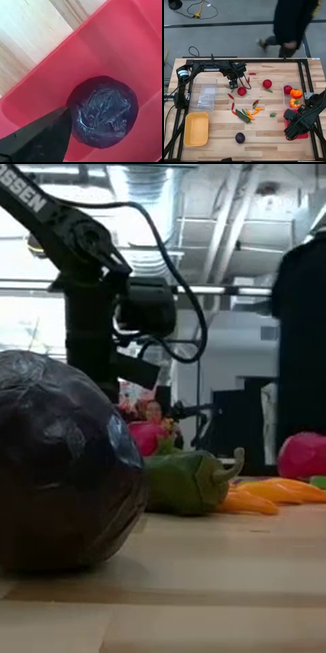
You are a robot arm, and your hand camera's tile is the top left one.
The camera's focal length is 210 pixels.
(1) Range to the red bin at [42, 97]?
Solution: 21.1 cm.
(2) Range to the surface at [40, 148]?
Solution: 7.7 cm.
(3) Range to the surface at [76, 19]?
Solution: 19.2 cm.
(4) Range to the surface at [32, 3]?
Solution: 18.5 cm.
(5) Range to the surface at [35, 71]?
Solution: 19.9 cm.
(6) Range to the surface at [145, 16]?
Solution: 19.4 cm.
